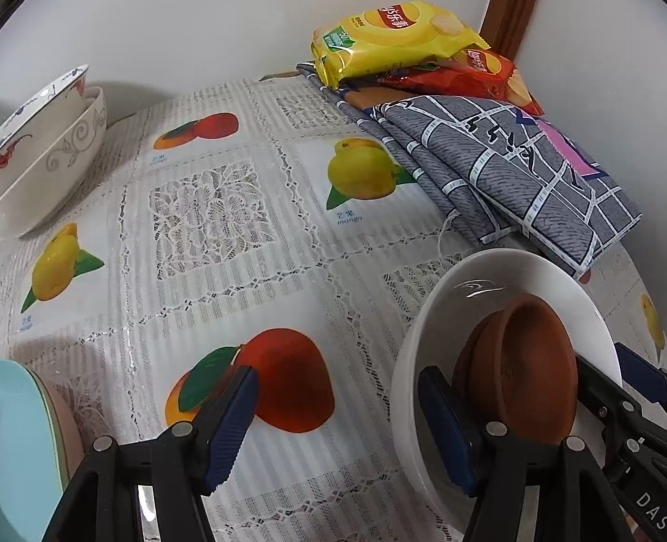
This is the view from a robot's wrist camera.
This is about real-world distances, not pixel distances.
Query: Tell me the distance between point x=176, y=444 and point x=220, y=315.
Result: about 8.9 centimeters
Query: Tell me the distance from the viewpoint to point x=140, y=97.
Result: about 26.3 centimeters
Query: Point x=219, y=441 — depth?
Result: about 6.9 centimeters
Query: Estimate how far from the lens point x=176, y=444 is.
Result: about 6.1 centimeters
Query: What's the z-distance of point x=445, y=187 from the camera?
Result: about 18.2 centimeters
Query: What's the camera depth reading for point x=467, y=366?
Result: about 9.5 centimeters
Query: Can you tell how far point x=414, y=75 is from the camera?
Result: about 26.7 centimeters
